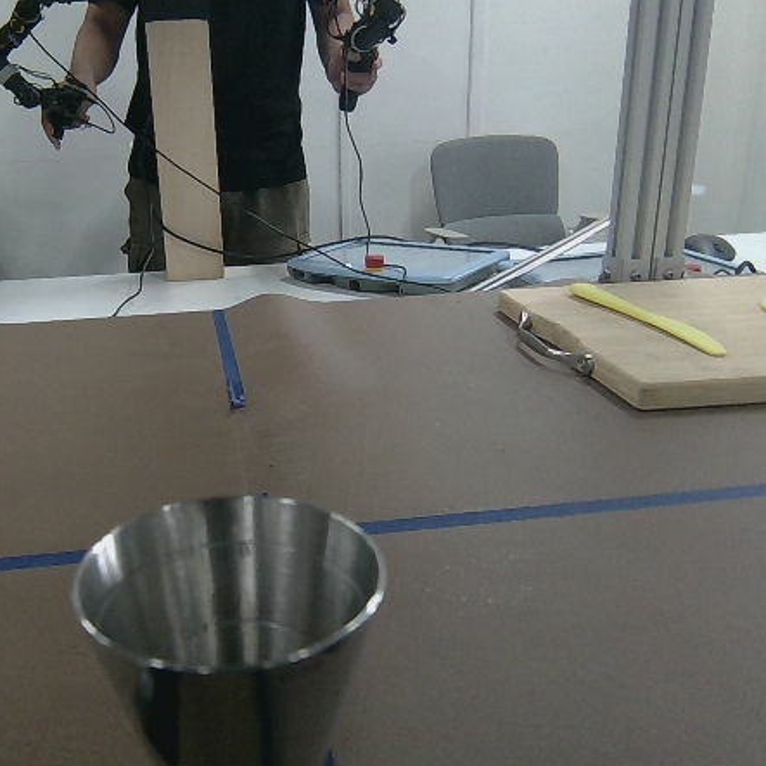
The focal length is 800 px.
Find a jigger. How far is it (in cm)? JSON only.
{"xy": [230, 630], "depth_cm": 15.2}
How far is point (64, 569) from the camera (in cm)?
33.9
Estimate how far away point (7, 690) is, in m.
0.270
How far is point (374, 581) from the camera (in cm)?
12.6
